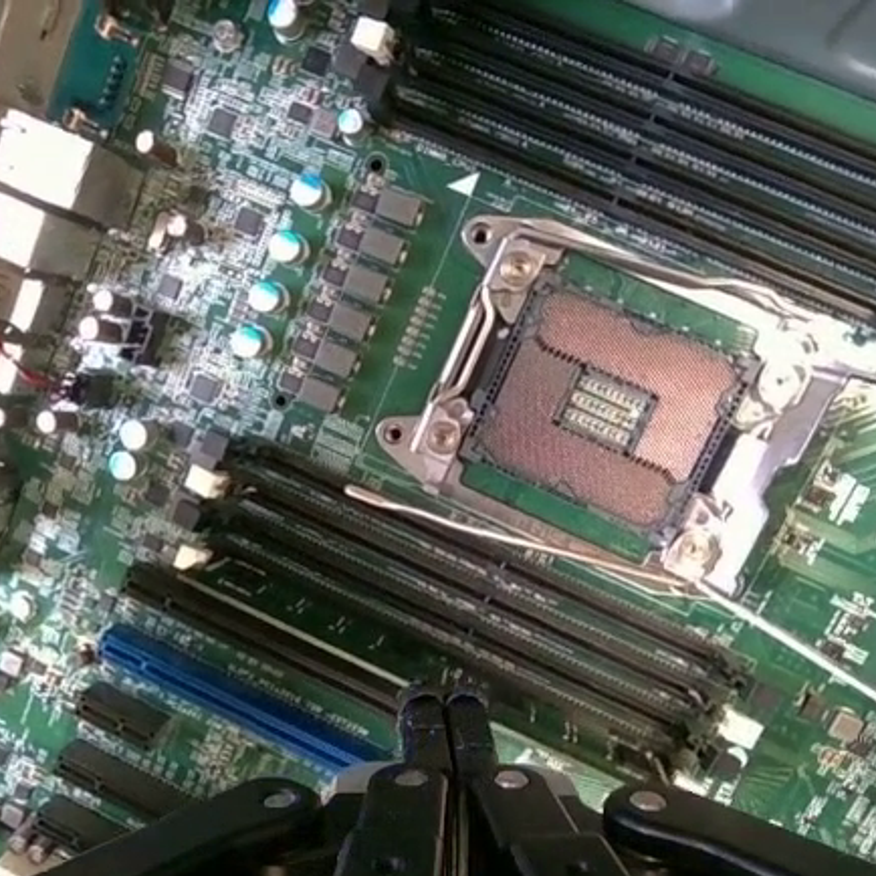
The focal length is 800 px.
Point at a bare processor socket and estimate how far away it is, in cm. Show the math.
Position in the image: (598, 404)
Edge pixels: (454, 335), (763, 490)
Apparent size = sqrt((763 - 454)^2 + (490 - 335)^2) = 346 px
Actual size ≈ 8.4 cm
Distance from the camera = focal length * actual size / apparent size = 800 * 8.4 / 346 = 19.4 cm
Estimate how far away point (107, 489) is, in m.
0.228
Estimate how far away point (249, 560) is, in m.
0.217
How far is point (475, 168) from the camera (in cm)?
20.0
